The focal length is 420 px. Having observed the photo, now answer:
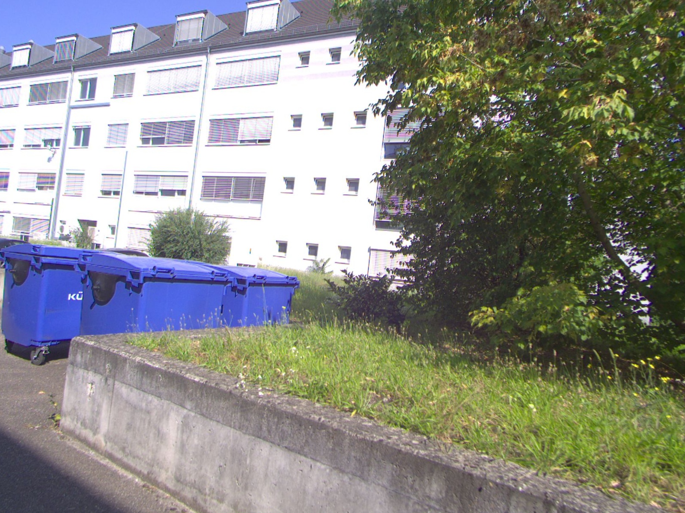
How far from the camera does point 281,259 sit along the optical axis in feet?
67.9

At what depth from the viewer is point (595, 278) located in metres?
4.37

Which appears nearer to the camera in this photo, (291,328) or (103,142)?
(291,328)

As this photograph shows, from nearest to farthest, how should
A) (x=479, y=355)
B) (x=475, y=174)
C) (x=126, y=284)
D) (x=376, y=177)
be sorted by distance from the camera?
(x=126, y=284) < (x=475, y=174) < (x=479, y=355) < (x=376, y=177)

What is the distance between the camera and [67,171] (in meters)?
27.3

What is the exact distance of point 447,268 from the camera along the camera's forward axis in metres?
6.85

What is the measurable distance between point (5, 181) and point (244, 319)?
3531cm

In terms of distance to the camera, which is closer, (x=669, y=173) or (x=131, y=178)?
(x=669, y=173)

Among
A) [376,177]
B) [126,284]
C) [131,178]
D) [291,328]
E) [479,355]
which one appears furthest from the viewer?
[131,178]

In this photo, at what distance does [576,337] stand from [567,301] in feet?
0.94

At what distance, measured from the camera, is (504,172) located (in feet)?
12.9

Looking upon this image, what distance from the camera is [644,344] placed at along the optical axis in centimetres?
427

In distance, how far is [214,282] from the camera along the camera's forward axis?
4.39 meters

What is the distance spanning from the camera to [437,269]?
21.3 feet

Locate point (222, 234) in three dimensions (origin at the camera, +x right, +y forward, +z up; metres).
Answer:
(-5.14, 17.89, 0.88)

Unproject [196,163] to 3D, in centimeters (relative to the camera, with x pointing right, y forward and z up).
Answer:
(-809, 2314, 497)

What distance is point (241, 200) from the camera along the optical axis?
72.1ft

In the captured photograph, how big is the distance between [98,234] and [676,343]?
27.5m

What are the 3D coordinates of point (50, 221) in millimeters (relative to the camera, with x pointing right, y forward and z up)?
(-19422, 27357, 2222)

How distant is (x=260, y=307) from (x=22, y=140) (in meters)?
34.0

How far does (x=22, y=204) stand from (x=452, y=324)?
107 ft

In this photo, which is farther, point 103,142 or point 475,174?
point 103,142

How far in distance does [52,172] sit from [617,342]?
1305 inches
